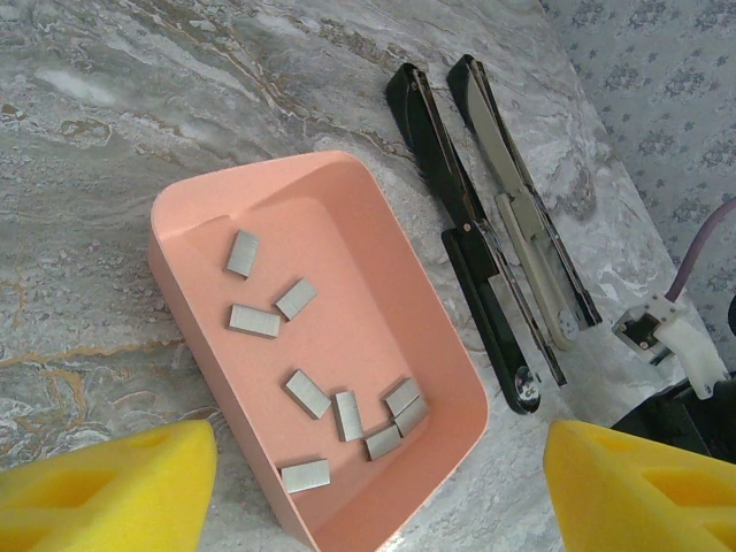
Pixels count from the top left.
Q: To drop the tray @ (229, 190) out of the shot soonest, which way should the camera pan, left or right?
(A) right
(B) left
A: A
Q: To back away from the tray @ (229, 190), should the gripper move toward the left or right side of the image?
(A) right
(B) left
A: A
